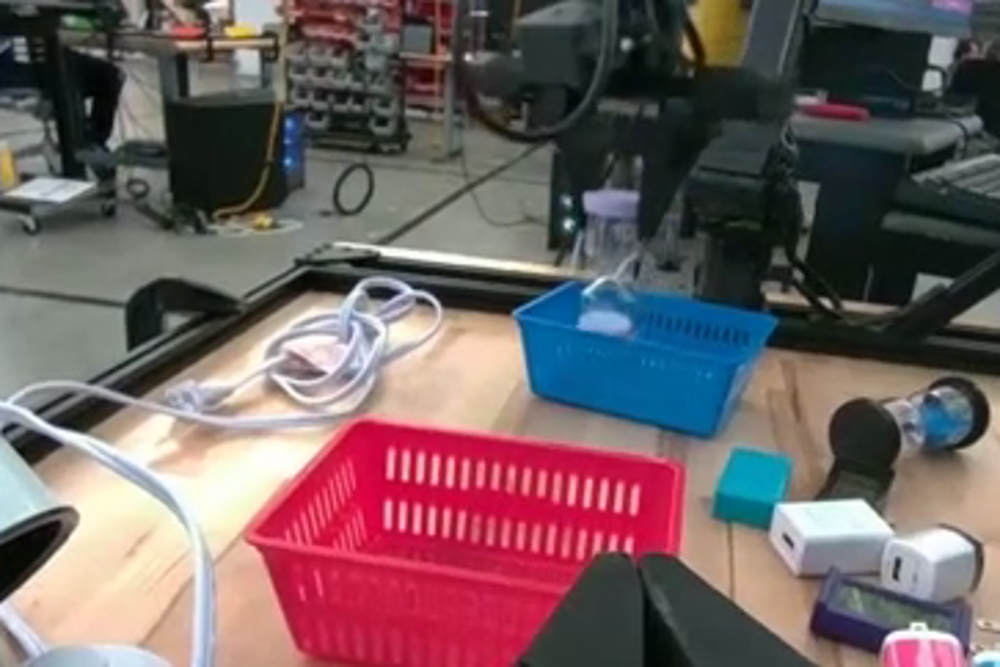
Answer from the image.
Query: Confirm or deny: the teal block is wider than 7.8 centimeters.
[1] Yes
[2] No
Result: [2] No
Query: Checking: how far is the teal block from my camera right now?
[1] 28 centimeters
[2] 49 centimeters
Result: [2] 49 centimeters
